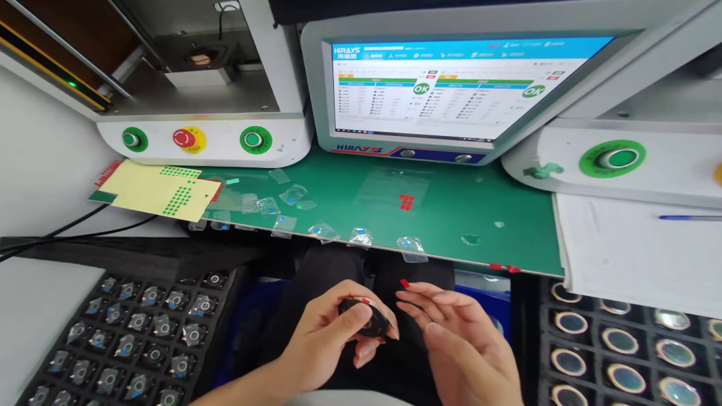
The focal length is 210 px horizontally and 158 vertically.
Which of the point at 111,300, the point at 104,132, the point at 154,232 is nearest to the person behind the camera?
the point at 104,132

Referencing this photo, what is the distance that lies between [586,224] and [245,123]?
54.4 centimetres

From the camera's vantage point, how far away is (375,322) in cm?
16.5

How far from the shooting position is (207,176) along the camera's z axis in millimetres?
363

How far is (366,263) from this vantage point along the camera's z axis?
465 mm

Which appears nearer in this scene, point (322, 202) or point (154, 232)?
point (322, 202)

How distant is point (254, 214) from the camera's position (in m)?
0.328

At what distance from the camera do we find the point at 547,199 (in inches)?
15.39

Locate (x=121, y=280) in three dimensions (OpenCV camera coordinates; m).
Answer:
(-0.576, 0.247, 0.371)

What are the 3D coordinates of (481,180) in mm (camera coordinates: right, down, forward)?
(185, -45, 398)

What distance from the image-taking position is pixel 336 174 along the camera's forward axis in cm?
38.5

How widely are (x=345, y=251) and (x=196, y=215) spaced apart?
29.0 centimetres

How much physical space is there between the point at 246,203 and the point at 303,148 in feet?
0.547

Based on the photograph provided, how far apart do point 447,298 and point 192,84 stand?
1.874 ft

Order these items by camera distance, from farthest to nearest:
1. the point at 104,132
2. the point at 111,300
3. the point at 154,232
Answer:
the point at 154,232 > the point at 111,300 > the point at 104,132

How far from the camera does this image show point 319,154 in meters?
0.415

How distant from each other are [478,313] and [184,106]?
560 millimetres

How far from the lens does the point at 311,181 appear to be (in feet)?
1.220

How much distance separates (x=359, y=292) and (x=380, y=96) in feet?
0.948

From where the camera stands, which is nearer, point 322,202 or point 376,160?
point 322,202

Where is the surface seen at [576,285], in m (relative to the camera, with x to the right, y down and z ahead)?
(0.262, 0.141, 0.328)

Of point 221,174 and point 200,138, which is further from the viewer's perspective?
point 221,174

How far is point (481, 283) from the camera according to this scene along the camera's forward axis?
96.0 cm
